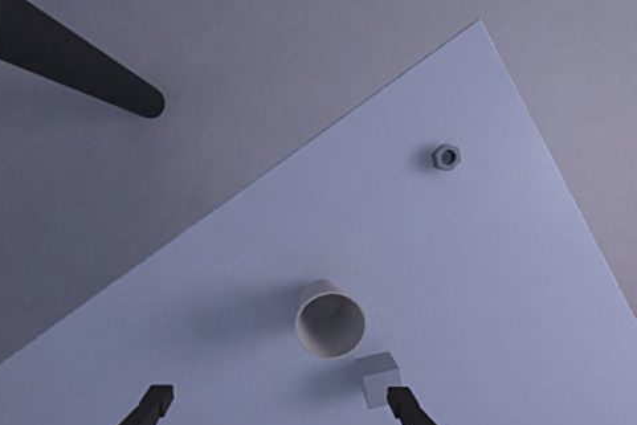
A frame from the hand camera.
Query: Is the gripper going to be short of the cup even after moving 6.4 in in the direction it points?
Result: Yes
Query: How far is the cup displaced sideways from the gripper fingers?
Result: Right: 2.6 in
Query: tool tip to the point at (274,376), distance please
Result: 17.1 in
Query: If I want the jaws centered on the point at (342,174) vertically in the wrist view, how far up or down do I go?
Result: Up: 4.3 in
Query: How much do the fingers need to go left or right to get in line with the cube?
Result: Right: 5.2 in
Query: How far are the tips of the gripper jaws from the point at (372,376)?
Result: 15.5 in
